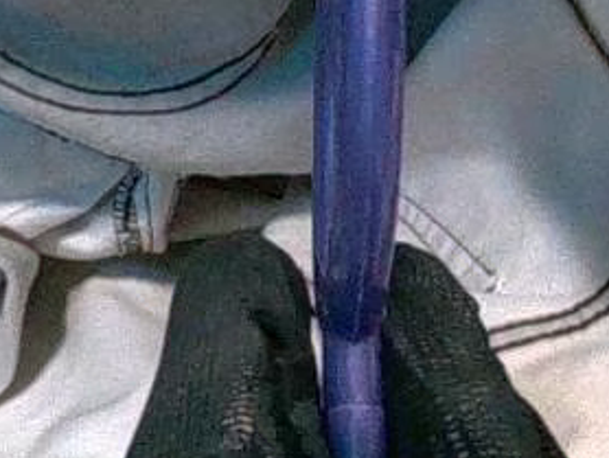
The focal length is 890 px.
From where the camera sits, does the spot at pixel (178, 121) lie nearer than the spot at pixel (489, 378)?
No.

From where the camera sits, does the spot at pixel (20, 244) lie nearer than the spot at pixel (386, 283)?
No.

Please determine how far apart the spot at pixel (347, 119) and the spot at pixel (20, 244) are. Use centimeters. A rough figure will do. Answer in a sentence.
That's roughly 16 centimeters.

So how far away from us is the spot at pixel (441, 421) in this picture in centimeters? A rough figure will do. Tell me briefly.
Looks like 7 centimeters.

